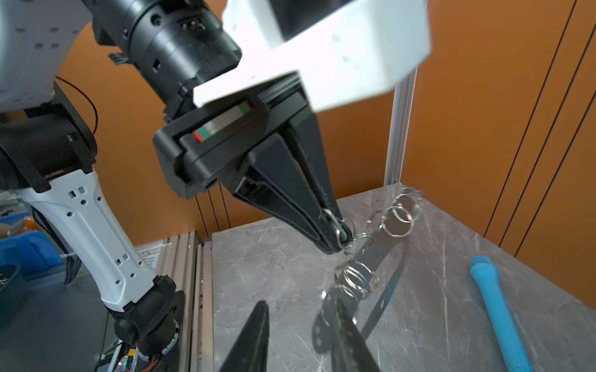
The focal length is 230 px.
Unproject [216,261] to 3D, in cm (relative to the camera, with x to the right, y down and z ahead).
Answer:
(-21.6, 18.7, 61.0)

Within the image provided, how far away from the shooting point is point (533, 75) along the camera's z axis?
0.452 m

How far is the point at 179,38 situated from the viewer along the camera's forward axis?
11.8cm

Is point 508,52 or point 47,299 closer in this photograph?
point 508,52

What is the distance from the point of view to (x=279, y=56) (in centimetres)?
6.6

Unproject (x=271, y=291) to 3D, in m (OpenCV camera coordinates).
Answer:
(-0.060, 0.223, 0.523)

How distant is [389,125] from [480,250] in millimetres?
437

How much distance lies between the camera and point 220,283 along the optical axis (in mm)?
552

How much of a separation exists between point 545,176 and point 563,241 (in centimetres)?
12.9

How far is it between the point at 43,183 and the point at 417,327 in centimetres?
60.4

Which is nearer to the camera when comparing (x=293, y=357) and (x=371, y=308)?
(x=293, y=357)

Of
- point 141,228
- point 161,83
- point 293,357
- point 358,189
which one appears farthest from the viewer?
point 358,189

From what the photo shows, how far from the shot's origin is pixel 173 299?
405 millimetres

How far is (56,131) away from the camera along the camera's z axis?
0.270 metres

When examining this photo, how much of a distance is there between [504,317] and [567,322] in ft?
0.435

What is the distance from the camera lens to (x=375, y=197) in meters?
0.809

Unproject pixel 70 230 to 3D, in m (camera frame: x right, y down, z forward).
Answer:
(-0.292, 0.054, 0.294)

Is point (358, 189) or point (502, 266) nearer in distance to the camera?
point (502, 266)

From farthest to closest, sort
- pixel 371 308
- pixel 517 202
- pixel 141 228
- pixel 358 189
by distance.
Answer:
pixel 358 189 → pixel 141 228 → pixel 517 202 → pixel 371 308

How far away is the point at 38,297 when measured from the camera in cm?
54.9

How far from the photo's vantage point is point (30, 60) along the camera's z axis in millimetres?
184

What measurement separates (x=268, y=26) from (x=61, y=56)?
247mm

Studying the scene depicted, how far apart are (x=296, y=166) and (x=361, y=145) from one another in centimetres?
71.8
